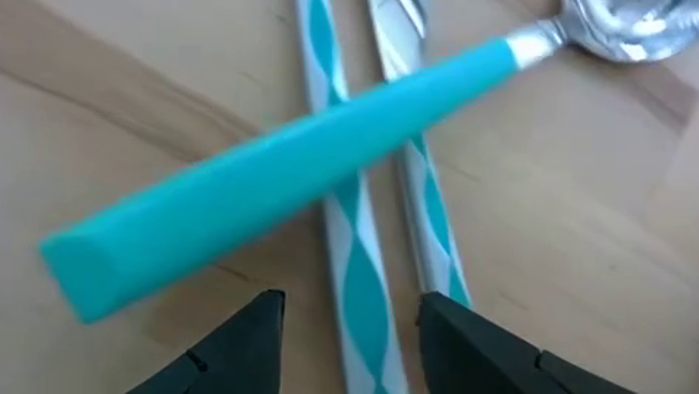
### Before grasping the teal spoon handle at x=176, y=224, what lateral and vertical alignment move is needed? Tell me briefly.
Approximately 3.6 cm left and 2.7 cm up.

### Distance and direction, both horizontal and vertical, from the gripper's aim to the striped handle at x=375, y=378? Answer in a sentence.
Move the gripper 0.4 cm right and 1.8 cm down.

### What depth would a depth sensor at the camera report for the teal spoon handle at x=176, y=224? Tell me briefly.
Close to 8.8 cm.

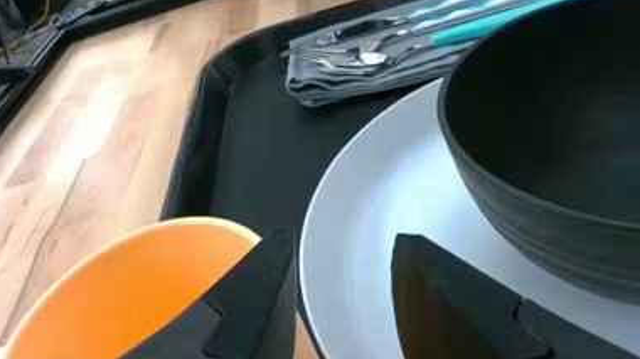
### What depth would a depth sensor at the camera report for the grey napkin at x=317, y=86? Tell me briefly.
Close to 39.5 cm.

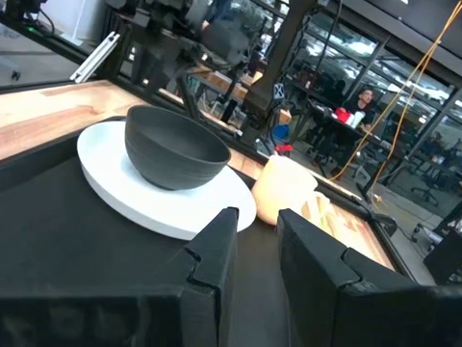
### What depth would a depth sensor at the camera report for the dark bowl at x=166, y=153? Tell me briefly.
Close to 36.9 cm.

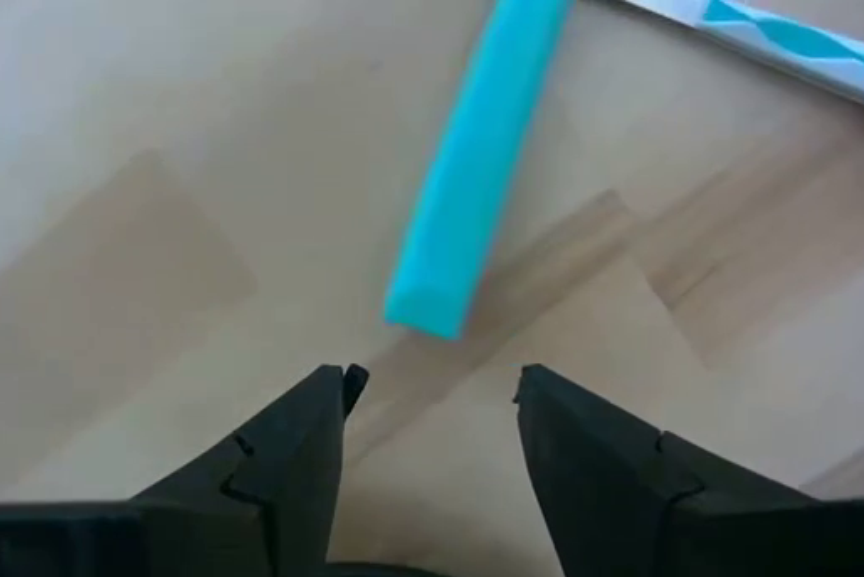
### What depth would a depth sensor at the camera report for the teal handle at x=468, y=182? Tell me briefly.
Close to 12.1 cm.

